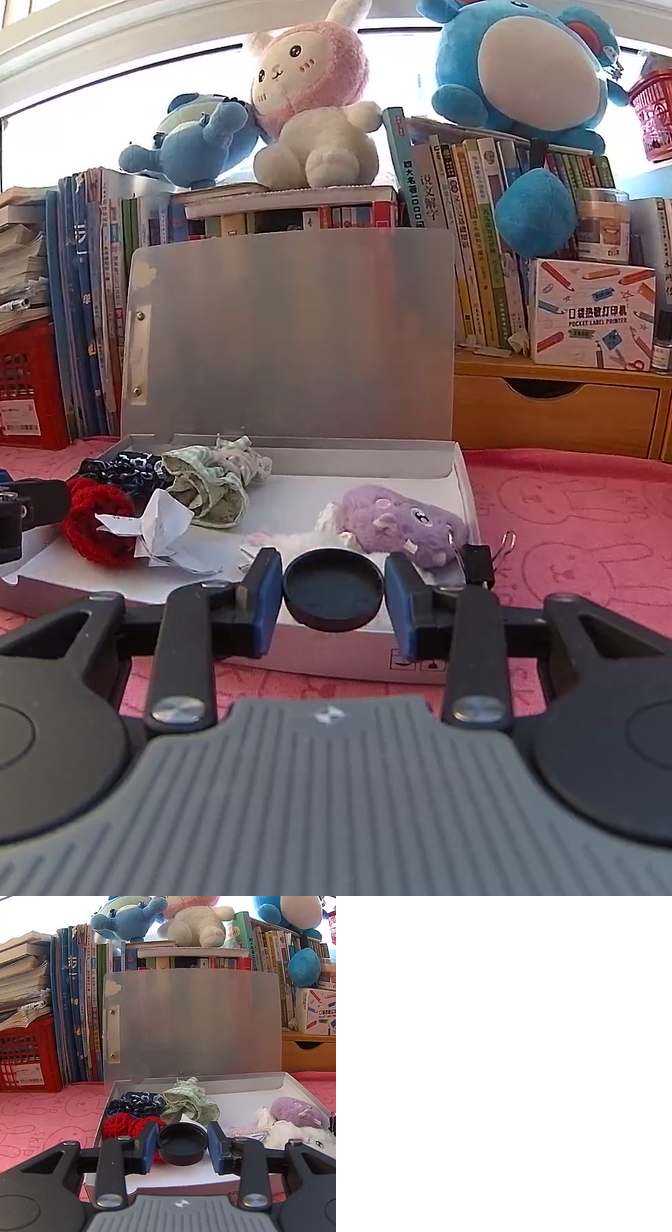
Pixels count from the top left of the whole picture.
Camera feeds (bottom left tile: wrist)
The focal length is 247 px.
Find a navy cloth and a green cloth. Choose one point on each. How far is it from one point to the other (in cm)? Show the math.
Navy cloth: at (137, 1103), depth ≈ 29.5 cm
Green cloth: at (190, 1103), depth ≈ 31.1 cm
Difference in the image plane ≈ 6.4 cm
Depth difference = 31.1 - 29.5 = 1.6 cm
Straight-line distance = √(difference in the image plane² + depth difference²) = √(6.4² + 1.6²) = 6.6 cm
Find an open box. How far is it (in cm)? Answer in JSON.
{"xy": [296, 1086], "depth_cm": 37.3}
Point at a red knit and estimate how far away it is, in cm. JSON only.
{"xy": [121, 1125], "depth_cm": 26.8}
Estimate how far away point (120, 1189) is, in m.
0.07
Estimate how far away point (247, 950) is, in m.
0.40
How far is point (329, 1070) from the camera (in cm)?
47.6
